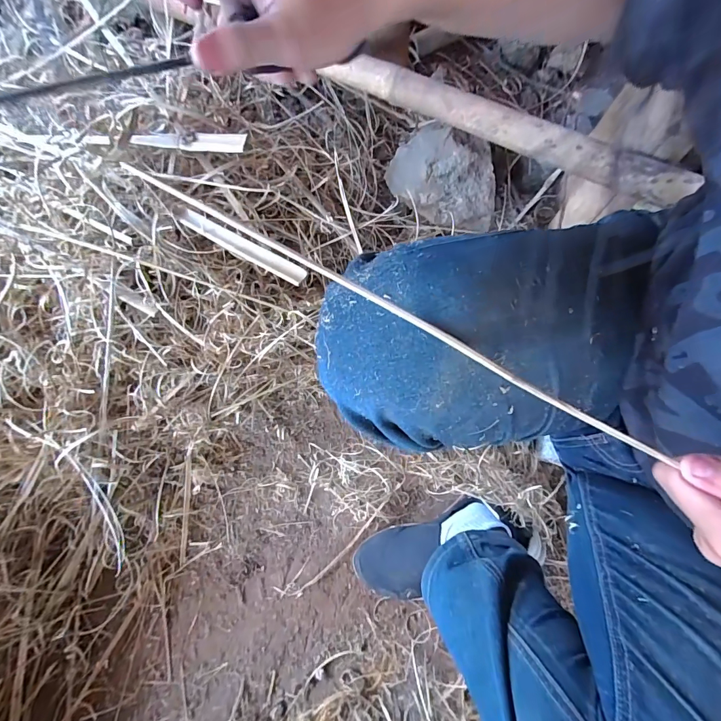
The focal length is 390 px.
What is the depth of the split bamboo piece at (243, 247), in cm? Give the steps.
Endpoints: (179, 215), (303, 279)
Real size ≈ 18.1 cm
Size in the image = √((303 − 179)² + (279 − 215)²) = 140 px
Depth = focal length × real size ÷ size in the image = 390 × 18.1 ÷ 140 = 50.4 cm
